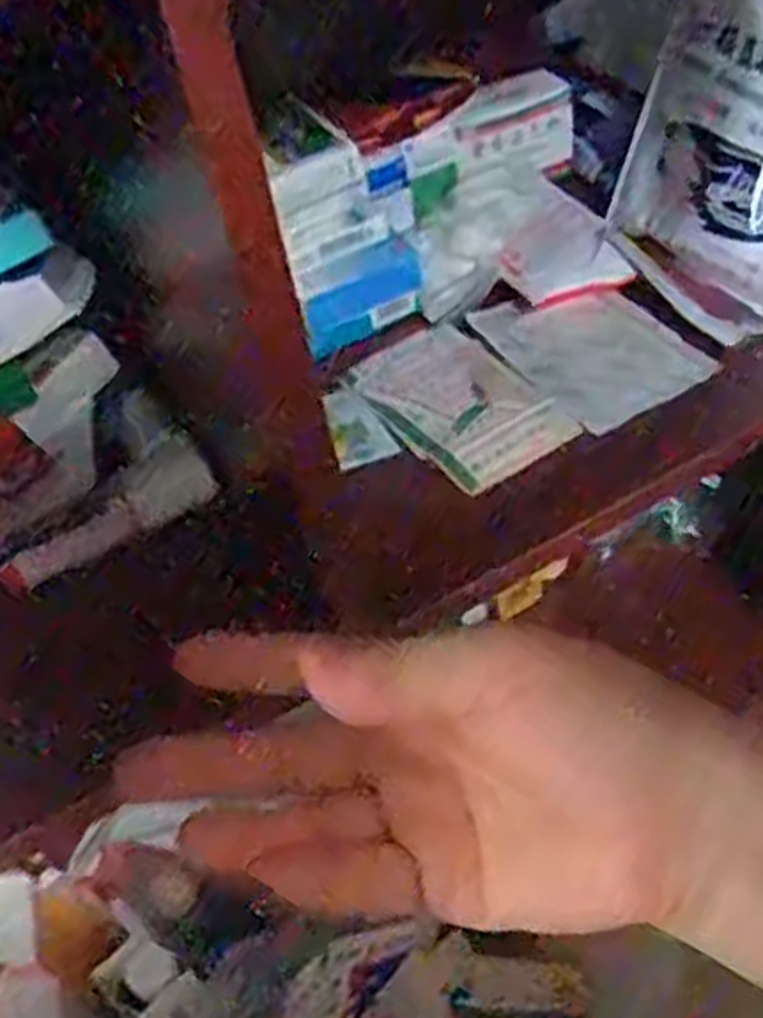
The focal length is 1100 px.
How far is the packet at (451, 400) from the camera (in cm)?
65.4
